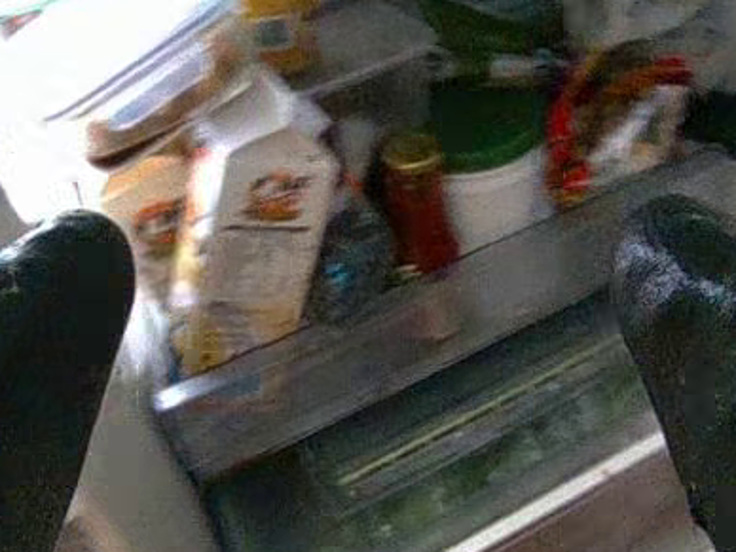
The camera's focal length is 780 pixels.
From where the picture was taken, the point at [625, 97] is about 0.529 m away.
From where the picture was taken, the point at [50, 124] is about 0.394 m away.
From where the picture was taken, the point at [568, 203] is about 0.537 m away.
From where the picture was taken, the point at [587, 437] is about 0.555 m away.
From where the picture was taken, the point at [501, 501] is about 0.526 m away.
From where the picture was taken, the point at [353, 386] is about 0.545 m away.
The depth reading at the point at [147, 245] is 0.516 m.
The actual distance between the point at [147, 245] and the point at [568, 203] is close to 0.289 m.
